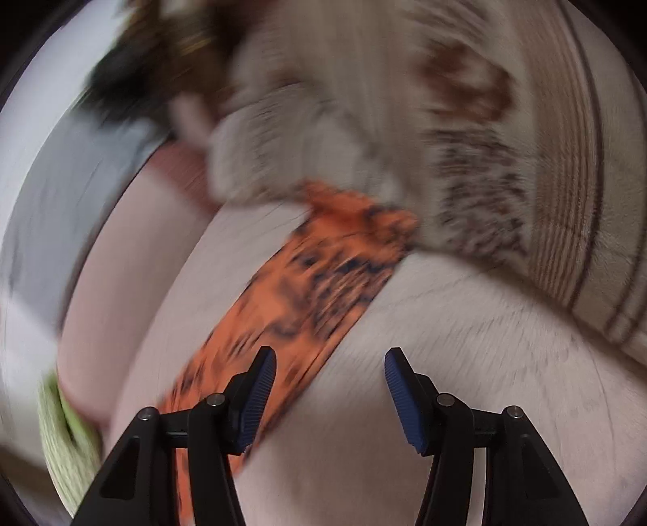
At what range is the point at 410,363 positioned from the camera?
5.46 inches

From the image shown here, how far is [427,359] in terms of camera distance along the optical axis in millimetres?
133

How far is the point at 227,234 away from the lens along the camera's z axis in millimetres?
362

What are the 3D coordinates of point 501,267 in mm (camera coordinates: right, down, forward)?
(108, -10, 127)

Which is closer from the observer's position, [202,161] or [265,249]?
[265,249]

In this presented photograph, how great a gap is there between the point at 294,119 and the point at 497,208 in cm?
22.7

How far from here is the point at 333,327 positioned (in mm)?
175

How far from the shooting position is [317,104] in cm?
20.4

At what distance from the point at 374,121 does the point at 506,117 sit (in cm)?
9.8

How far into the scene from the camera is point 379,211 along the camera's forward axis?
161mm

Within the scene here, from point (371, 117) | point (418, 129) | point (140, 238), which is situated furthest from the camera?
point (140, 238)

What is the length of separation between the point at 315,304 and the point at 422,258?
0.281ft

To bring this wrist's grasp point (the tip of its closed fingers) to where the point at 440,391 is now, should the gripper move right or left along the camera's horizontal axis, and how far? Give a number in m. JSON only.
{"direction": "right", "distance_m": 0.061}

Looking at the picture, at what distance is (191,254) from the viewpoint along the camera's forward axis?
443mm

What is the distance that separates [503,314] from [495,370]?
0.106 ft

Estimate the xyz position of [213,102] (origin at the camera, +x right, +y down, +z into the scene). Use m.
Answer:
(-0.232, -0.368, 0.366)

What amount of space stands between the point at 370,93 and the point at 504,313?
16.3cm

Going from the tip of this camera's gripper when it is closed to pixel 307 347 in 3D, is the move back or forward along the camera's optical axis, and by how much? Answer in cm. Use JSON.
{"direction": "forward", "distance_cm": 4.6}

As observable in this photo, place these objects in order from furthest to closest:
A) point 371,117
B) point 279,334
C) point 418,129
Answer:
point 279,334 → point 371,117 → point 418,129

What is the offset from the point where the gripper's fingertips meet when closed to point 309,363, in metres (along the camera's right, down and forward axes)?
(-0.014, 0.019, 0.040)

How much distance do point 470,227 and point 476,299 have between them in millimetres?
44

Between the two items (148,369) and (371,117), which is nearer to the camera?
(371,117)

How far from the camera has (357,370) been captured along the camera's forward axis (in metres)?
0.156

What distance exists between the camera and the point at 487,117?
0.246ft

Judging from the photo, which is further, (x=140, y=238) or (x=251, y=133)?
(x=140, y=238)

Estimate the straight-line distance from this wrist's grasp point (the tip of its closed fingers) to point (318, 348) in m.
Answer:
0.044

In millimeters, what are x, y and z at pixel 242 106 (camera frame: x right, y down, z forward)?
(-155, -321, 345)
